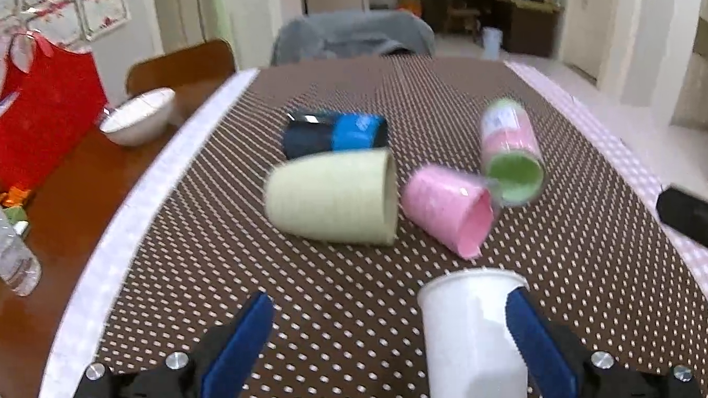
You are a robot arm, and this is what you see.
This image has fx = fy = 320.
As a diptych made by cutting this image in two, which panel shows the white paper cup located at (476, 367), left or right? right
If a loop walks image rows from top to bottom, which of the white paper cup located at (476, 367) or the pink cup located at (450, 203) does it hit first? the pink cup
